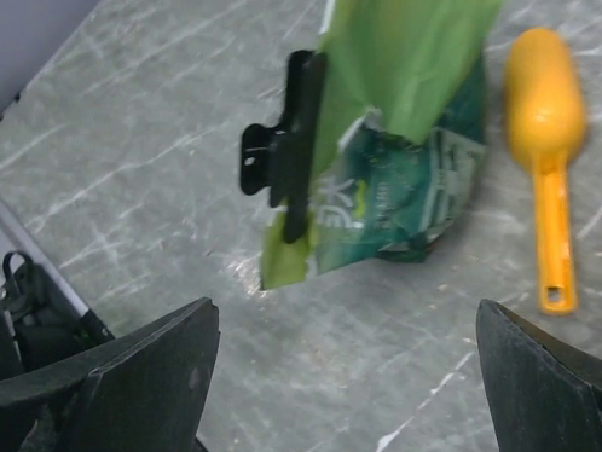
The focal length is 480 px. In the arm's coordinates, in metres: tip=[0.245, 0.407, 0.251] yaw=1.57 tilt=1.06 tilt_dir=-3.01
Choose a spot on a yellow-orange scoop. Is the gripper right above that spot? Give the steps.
Yellow-orange scoop: at (545, 117)
Going straight down, the gripper lands at: (426, 325)
Gap right in the image ≈ 0.093 m
Gap up in the image ≈ 0.147 m
Image right, in the arm's axes = (cos(yaw), sin(yaw)) = (cos(1.57), sin(1.57)) = (0.001, 1.000)
Image up, in the arm's axes = (-sin(yaw), cos(yaw)) = (-1.000, 0.001)
Move = gap right × image right + gap up × image up = 0.093 × (0.001, 1.000) + 0.147 × (-1.000, 0.001) = (-0.147, 0.093) m
New position = tip + move = (0.245, 0.407) + (-0.147, 0.093) = (0.098, 0.500) m
Distance to move = √((-0.147)² + 0.093²) = 0.174 m
Lined up (within 0.02 m)? 0.174 ≥ 0.02, so no
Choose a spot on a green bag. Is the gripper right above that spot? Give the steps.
Green bag: at (398, 144)
Going straight down, the gripper lands at: (426, 325)
Gap right in the image ≈ -0.005 m
Gap up in the image ≈ 0.111 m
Image right, in the arm's axes = (cos(yaw), sin(yaw)) = (cos(1.57), sin(1.57)) = (0.001, 1.000)
Image up, in the arm's axes = (-sin(yaw), cos(yaw)) = (-1.000, 0.001)
Move = gap right × image right + gap up × image up = -0.005 × (0.001, 1.000) + 0.111 × (-1.000, 0.001) = (-0.111, -0.005) m
New position = tip + move = (0.245, 0.407) + (-0.111, -0.005) = (0.134, 0.402) m
Distance to move = √((-0.111)² + (-0.005)²) = 0.111 m
Lined up (within 0.02 m)? 0.111 ≥ 0.02, so no
